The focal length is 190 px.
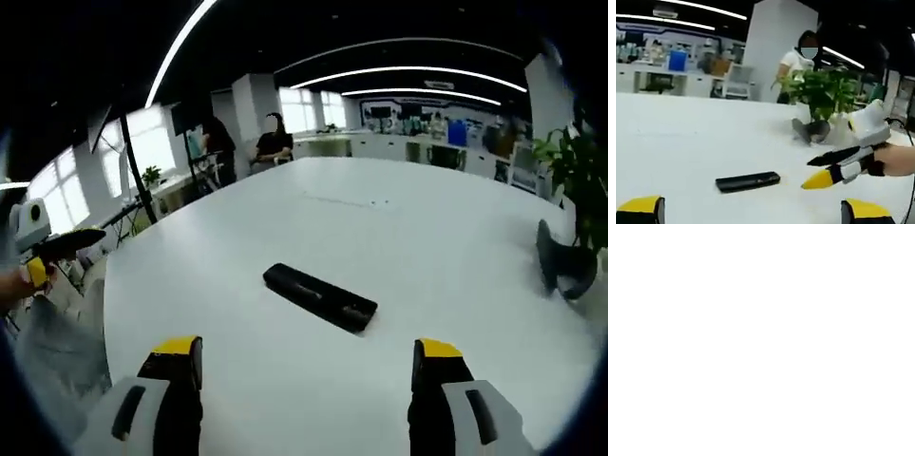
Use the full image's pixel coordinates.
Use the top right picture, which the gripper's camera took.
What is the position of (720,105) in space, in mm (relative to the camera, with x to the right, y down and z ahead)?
(-251, -34, 1046)

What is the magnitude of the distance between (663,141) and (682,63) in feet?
8.747

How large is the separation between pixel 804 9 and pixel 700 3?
2.398m

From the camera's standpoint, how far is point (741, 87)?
300.6 cm

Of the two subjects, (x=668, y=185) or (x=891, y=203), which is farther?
(x=891, y=203)

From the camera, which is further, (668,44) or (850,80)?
(668,44)

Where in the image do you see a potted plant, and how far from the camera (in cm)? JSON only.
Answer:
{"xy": [816, 99], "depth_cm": 78.2}

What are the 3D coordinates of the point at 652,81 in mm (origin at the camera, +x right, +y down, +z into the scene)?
(-2079, -552, 3026)

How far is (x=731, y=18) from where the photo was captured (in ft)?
14.851

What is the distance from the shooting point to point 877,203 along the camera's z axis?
1.214ft

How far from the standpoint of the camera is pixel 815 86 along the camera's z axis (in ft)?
2.550

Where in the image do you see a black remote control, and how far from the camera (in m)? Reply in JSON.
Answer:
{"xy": [747, 182], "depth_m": 0.381}

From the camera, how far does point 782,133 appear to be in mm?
786

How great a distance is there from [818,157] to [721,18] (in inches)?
197.24

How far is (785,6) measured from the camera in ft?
9.630

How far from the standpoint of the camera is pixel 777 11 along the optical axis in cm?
295.2

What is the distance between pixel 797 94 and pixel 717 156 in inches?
18.77

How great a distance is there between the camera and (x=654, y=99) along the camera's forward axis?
86.7 centimetres

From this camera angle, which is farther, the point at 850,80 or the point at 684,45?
the point at 684,45
